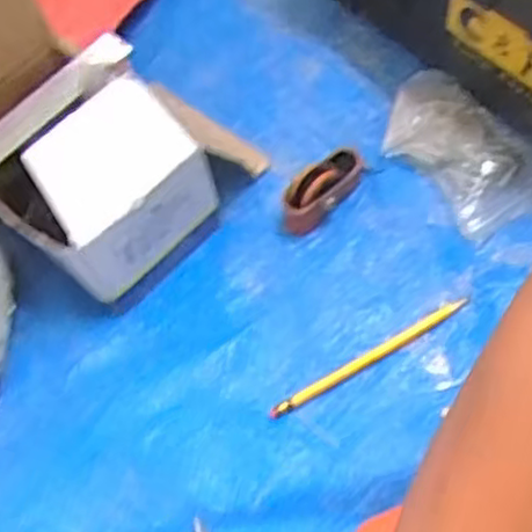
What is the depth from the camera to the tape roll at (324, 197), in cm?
60.2
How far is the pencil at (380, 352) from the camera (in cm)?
57.3
